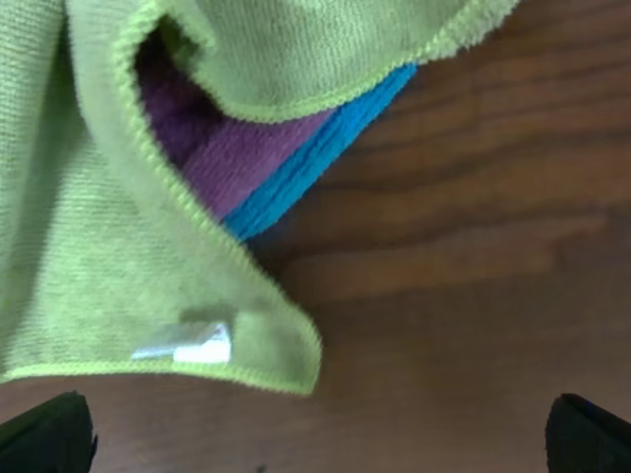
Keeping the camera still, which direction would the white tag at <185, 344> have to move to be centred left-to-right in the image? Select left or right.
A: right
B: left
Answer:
A
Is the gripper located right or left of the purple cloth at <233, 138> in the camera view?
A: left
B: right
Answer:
B
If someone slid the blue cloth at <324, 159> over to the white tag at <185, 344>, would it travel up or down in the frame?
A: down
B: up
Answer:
A
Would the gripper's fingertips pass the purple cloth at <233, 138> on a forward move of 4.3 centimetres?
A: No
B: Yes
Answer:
A
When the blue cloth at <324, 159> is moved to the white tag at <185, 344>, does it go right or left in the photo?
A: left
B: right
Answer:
A
